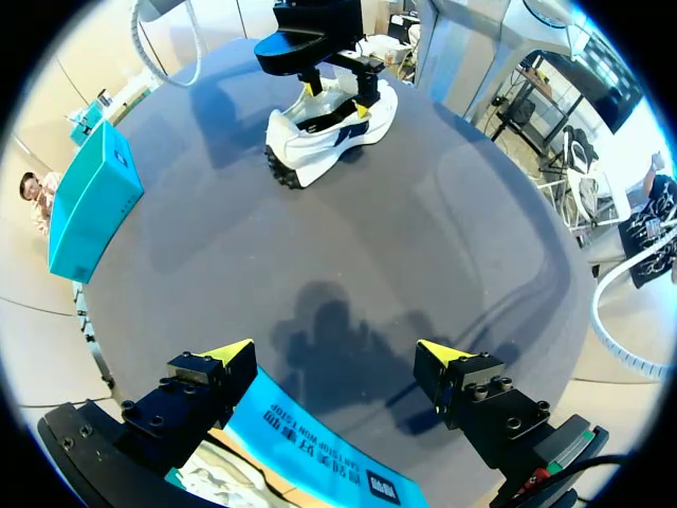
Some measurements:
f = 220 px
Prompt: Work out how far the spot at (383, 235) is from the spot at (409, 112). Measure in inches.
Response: 11.9 inches.

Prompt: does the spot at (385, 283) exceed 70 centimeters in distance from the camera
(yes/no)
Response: No.

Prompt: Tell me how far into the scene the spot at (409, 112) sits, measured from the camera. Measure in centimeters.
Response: 38.6 centimeters.

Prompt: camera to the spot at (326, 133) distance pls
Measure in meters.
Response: 0.272 meters.

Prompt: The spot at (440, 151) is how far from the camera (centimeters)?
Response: 35.8 centimeters.

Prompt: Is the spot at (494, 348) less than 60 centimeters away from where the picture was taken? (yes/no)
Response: Yes.

